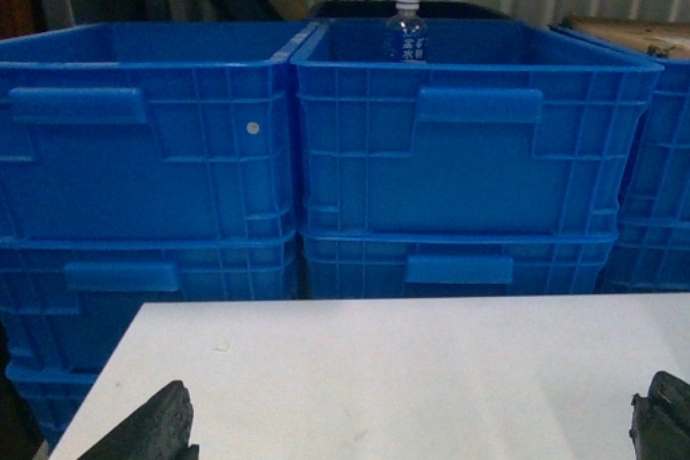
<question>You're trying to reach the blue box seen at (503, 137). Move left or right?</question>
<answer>Right</answer>
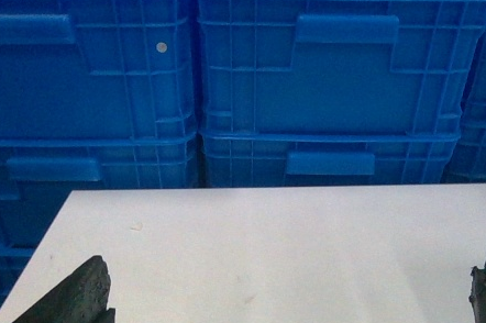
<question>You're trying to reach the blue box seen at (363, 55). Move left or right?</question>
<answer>Right</answer>
